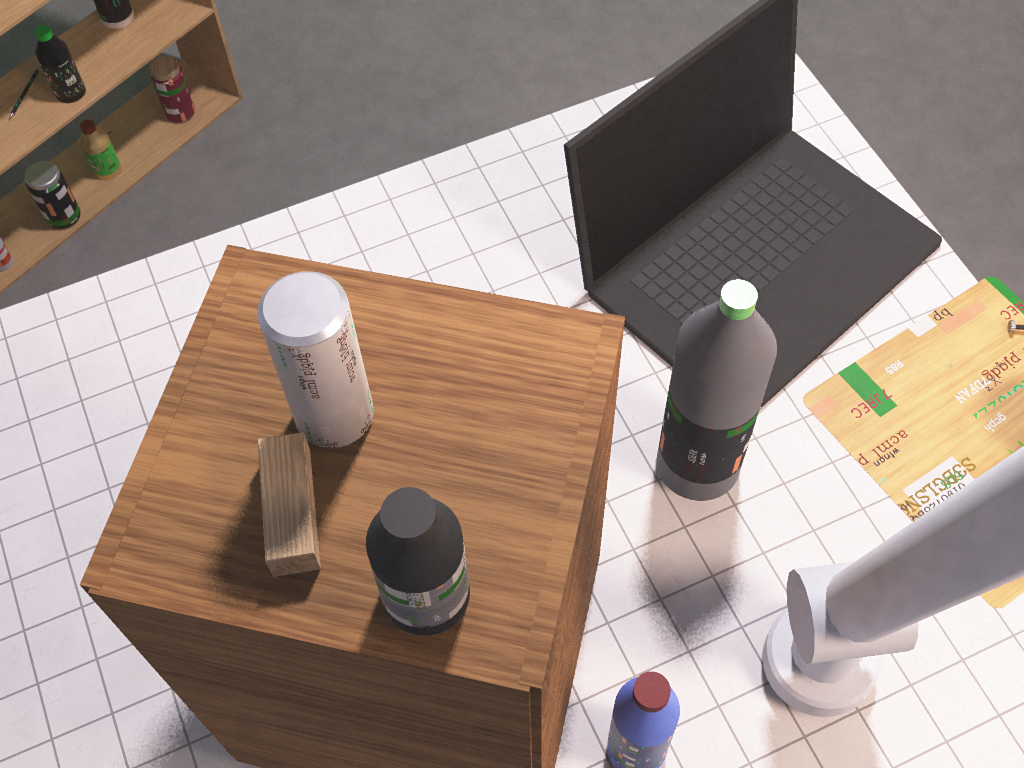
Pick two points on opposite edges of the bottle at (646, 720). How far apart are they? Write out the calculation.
True size ≈ 5.4 cm
Edge pixels: (612, 715), (676, 726)
Size in the image = √((676 - 612)² + (726 - 715)²) = 65 px
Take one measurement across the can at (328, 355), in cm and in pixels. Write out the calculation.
True size ≈ 5.1 cm
Edge pixels: (277, 373), (358, 346)
Size in the image = √((358 - 277)² + (373 - 346)²) = 85 px
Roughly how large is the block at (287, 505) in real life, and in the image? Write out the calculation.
True size ≈ 9.0 cm
Edge pixels: (281, 435), (293, 573)
Size in the image = √((293 - 281)² + (573 - 435)²) = 139 px
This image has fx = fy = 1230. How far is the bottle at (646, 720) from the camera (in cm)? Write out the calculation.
Distance = focal length · true size / size in the image = 1230 · 5.4 / 65 = 102.2 cm
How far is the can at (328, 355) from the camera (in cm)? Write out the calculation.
Distance = focal length · true size / size in the image = 1230 · 5.1 / 85 = 73.8 cm
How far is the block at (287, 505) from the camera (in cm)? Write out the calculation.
Distance = focal length · true size / size in the image = 1230 · 9.0 / 139 = 79.6 cm
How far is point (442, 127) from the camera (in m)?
2.715
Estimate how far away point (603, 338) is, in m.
0.853
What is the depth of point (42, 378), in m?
1.359
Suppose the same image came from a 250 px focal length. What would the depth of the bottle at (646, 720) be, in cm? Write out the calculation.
Distance = focal length · true size / size in the image = 250 · 5.4 / 65 = 20.8 cm
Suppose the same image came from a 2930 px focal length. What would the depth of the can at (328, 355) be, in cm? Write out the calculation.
Distance = focal length · true size / size in the image = 2930 · 5.1 / 85 = 175.8 cm
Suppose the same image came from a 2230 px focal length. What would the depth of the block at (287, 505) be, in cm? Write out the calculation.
Distance = focal length · true size / size in the image = 2230 · 9.0 / 139 = 144.4 cm
